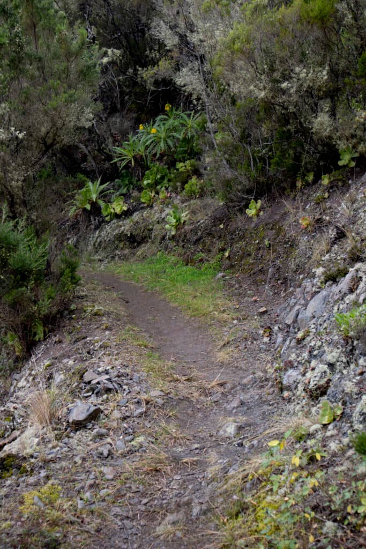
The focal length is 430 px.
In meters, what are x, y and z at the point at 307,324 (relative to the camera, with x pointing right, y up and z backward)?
(1.35, -0.54, -4.71)

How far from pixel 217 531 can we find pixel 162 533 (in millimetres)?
356

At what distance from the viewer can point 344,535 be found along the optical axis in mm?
2064

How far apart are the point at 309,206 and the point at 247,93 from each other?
2154 millimetres

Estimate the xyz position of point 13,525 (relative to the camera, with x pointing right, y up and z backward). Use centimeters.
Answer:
(-107, -158, -274)

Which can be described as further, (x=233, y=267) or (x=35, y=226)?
(x=233, y=267)

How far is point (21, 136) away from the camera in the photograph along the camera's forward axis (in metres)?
5.93

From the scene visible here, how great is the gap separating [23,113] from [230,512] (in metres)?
5.87

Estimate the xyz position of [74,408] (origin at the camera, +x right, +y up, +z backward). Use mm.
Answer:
(-999, -1239, -4012)

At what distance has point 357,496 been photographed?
85.6 inches

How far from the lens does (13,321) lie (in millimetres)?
5559

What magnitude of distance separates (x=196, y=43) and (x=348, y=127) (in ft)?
15.6

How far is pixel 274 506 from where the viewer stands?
2.42 metres

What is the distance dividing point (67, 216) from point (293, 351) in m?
10.4

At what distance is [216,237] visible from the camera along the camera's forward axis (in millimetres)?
8633

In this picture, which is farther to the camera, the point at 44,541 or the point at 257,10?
the point at 257,10

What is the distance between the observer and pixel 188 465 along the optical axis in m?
3.24

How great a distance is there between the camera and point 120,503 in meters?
2.92

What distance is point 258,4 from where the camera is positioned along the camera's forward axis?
7473 millimetres

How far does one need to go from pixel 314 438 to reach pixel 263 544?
76cm

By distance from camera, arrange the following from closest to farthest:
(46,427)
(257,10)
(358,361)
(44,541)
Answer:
(44,541) < (358,361) < (46,427) < (257,10)

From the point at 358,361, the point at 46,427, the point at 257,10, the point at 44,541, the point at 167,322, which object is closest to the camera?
the point at 44,541

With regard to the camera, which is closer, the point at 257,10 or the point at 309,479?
the point at 309,479
